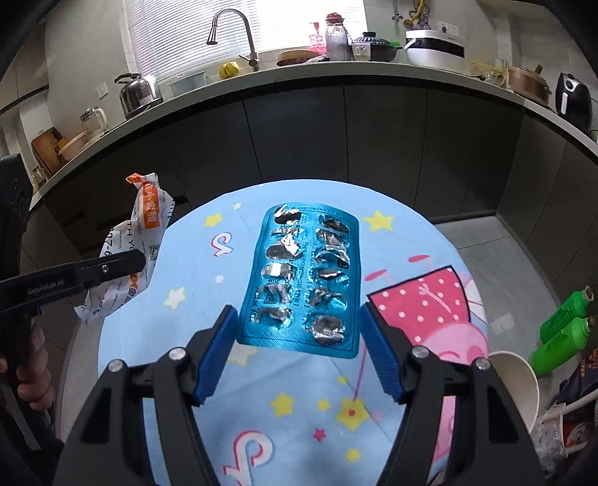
Which is further into the scene, the point at [402, 264] or the point at [226, 93]?
point at [226, 93]
How far from the camera would you say the point at [181, 153] is (cm)? Just the number.
72.9
Distance of the point at [338, 111] relative to the point at [323, 298] (cm)? Just the number.
76.9
How much distance separates the camera from the point at [329, 235] (cm)? Just the number.
14.1
Say how far the point at [402, 264] is from the point at [140, 105]. Measure in cm. Just the number.
125.9
Is the point at [140, 105] nearer than 53 cm to the camera or not?
No.
More than 7 cm between the camera and the point at [323, 298]?
Yes.
